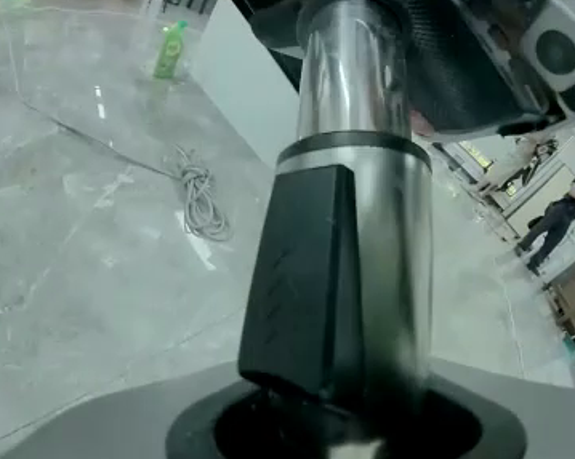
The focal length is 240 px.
Taking depth into account, the green bottle at (168,48) and point (268,72) are 0.449 m apart.
Between point (245,242) and point (221,87), the more distant from the lens is point (221,87).
Relative to the camera, point (146,303) sits at a depth of 0.365 m.
Ranking point (383,301) and point (268,72) by depth, the farther comes out as point (268,72).
Measured point to point, point (383,301) and point (205,266) are 0.436 m apart.
Between point (205,266) and the green bottle at (168,48), the lens is nearest to point (205,266).
As the crow flies, point (245,242) to point (146,303) is 0.234 m.
Point (226,152) appears at a camera distance of 0.725 m.
